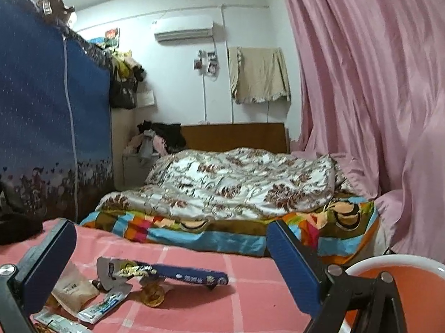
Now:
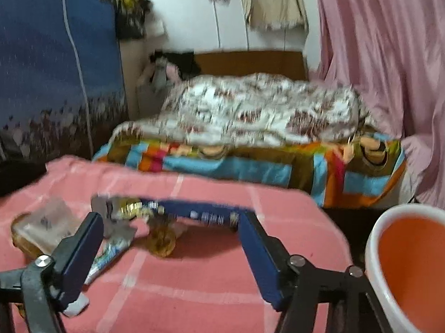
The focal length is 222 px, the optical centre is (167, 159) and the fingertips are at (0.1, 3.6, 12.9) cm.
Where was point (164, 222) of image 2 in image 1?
[155, 281]
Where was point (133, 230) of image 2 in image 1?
[130, 286]
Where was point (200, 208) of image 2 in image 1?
[184, 271]
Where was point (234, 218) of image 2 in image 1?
[210, 279]
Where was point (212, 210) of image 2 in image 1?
[194, 273]
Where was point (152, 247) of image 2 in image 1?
[145, 300]
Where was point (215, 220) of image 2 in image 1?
[195, 281]
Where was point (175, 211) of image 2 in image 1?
[164, 273]
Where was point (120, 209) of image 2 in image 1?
[120, 269]
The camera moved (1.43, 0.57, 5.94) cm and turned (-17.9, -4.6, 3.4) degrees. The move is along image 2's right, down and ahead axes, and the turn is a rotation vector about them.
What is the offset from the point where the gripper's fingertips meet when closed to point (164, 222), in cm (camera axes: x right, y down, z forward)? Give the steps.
Same point in image 1: (155, 281)
Lens distortion: too large to triangulate
Estimated depth ≈ 18.5 cm
Right of the camera ≈ -0.3 cm
Down from the camera ≈ 5.4 cm
From the fingertips = (right, down, depth) − fingertips = (-0.3, 5.4, 18.5) − (0.1, 3.6, 12.9) = (-0.4, 1.8, 5.6) cm
Between the fingers? no
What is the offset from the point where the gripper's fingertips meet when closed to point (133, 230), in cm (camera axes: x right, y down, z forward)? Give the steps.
Same point in image 1: (130, 286)
Lens distortion: too large to triangulate
Estimated depth ≈ 19.5 cm
Right of the camera ≈ -3.1 cm
Down from the camera ≈ 6.6 cm
From the fingertips = (right, down, depth) − fingertips = (-3.1, 6.6, 19.5) − (0.1, 3.6, 12.9) = (-3.2, 3.0, 6.6) cm
Between the fingers? no
